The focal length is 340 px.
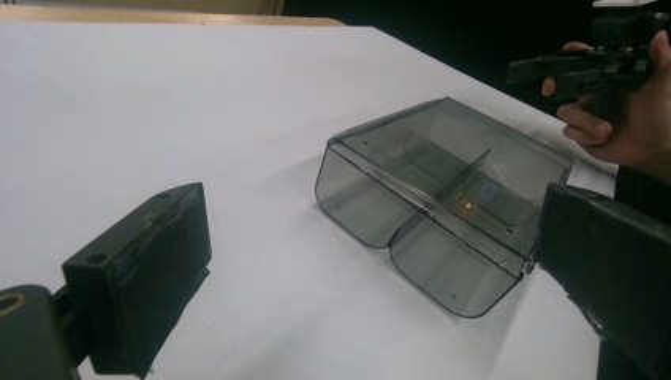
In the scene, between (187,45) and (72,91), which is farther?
(187,45)

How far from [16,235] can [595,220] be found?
0.705 ft

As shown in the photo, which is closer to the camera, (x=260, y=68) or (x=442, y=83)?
(x=260, y=68)

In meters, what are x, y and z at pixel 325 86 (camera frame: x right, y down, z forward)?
(-0.012, -0.119, 0.395)

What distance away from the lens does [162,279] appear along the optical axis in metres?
0.069

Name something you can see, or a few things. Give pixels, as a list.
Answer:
- box [443, 197]

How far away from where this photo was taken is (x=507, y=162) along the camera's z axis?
1.020 ft

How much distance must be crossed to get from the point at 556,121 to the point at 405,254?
50.5 centimetres

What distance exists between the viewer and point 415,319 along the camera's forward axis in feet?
0.594

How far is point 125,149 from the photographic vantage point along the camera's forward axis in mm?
217

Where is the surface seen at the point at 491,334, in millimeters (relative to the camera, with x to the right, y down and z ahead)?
(86, 79, 188)

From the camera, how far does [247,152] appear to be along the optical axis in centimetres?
25.3

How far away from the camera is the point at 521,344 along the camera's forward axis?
189mm

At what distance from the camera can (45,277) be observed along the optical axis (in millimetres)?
142

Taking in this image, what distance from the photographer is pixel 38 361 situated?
4.4 centimetres

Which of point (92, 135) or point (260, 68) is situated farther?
point (260, 68)

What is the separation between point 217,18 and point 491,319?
0.562 metres

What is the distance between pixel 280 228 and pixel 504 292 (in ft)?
0.403
